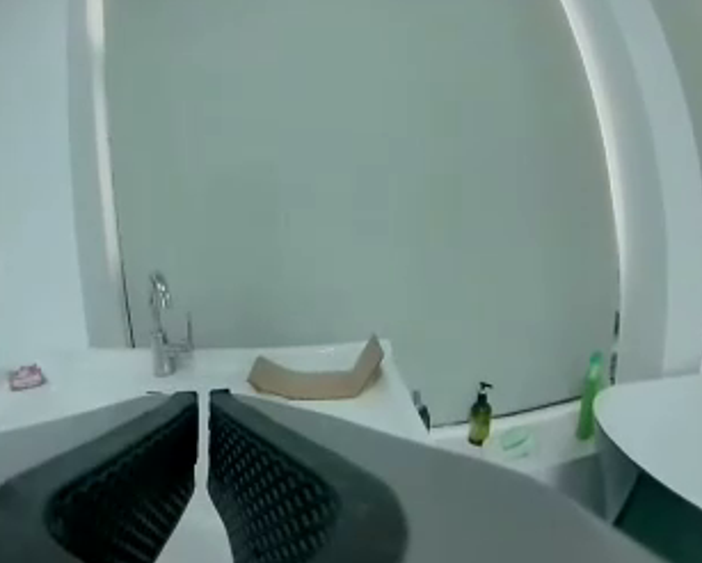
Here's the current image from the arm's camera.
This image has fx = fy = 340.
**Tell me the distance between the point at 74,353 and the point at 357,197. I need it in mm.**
Roughly 915 millimetres

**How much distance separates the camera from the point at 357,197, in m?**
Roughly 0.981 metres

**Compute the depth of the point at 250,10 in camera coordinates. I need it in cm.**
Roughly 85.3 centimetres

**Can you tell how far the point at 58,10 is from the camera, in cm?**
Roughly 59.4 centimetres

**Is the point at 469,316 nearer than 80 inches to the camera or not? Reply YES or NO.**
YES

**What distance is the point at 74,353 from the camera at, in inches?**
Roughly 29.5 inches

